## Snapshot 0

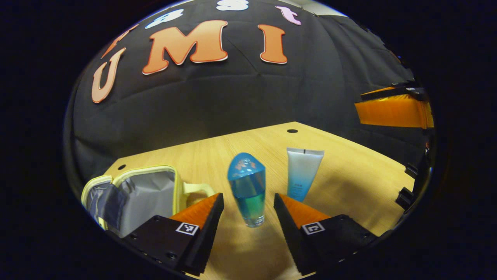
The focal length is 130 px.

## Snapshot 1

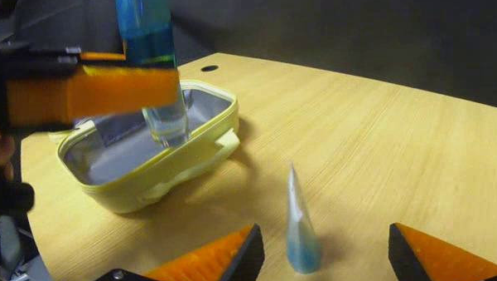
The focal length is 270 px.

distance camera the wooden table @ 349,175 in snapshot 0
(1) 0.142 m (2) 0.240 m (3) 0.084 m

2

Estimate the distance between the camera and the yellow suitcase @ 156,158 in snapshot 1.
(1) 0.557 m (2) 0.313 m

2

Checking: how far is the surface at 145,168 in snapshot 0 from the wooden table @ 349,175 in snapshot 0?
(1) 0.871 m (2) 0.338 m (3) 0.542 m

3

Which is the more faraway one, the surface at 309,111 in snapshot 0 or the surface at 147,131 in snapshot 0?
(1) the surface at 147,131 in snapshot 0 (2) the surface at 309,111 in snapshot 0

2

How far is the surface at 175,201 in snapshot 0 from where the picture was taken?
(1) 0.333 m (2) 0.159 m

2

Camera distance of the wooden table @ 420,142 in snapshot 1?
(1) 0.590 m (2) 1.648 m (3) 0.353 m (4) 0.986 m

3

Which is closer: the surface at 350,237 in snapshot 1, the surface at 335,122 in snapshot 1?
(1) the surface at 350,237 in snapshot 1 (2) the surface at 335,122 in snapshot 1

1

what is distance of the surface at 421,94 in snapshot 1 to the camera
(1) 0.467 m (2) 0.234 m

1

